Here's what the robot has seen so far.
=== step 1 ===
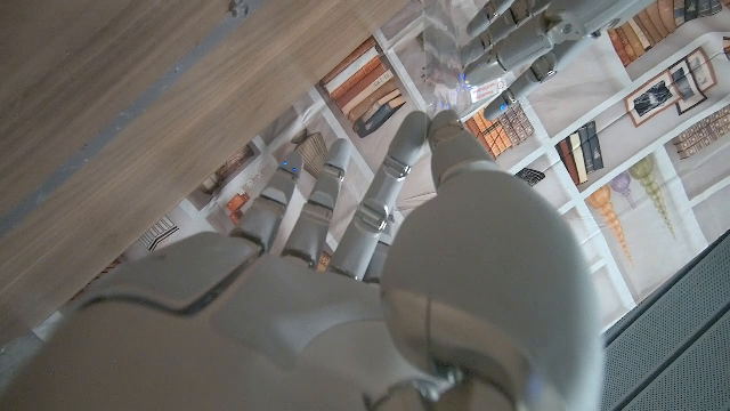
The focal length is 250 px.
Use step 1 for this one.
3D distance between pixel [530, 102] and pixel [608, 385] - 50 in
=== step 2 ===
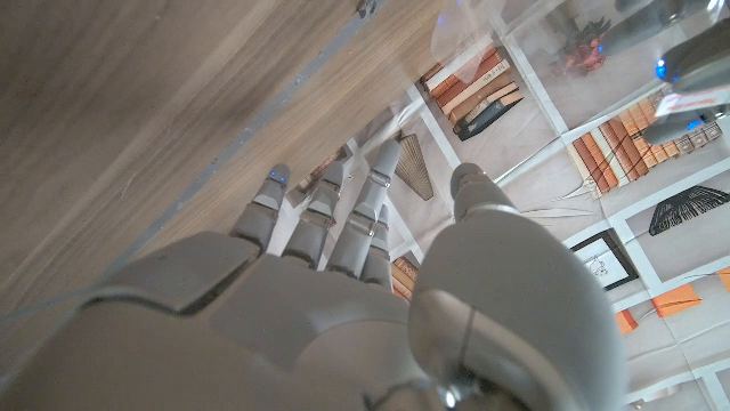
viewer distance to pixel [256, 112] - 9 in
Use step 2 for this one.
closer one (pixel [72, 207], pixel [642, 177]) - pixel [72, 207]
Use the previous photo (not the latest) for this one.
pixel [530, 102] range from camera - 22 in
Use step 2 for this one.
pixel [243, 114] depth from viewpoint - 9 in
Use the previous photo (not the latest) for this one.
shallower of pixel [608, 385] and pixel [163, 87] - pixel [163, 87]
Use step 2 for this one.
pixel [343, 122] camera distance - 16 in
